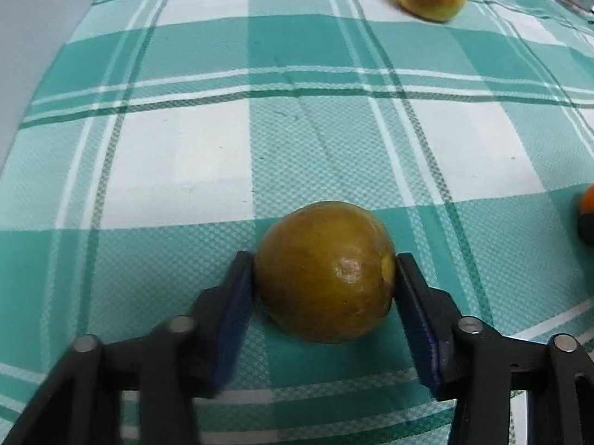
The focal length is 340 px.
(1) How wide do my fingers need to spread to hold the yellow-green round fruit at [324, 264]?
(a) 0.088 meters
(b) 0.044 meters
Solution: b
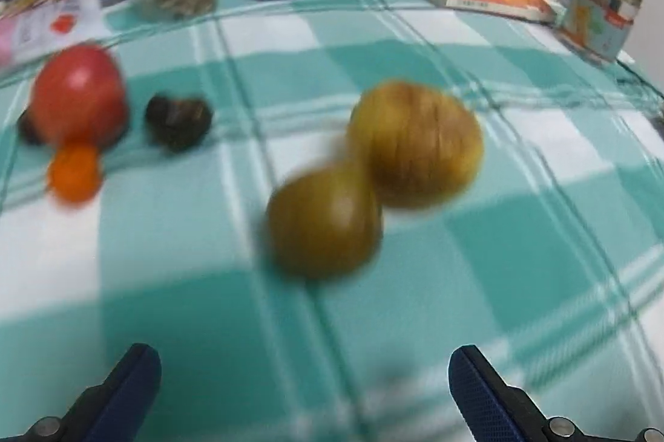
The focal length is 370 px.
(2) How wide do my fingers need to spread to hold the brownish-green round fruit at [323, 216]?
(a) 0.044 meters
(b) 0.025 meters
Solution: a
